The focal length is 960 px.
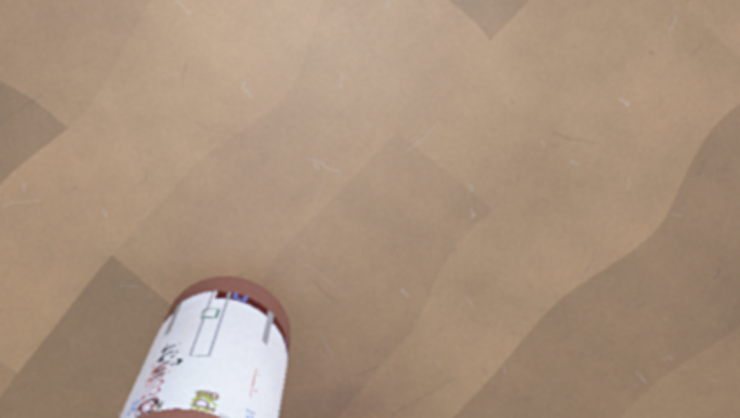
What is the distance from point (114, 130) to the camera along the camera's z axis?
0.375m

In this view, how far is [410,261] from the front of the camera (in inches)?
15.52

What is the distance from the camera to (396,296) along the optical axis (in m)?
0.400

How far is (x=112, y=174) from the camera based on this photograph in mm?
381

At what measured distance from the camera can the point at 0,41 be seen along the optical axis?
1.192 ft
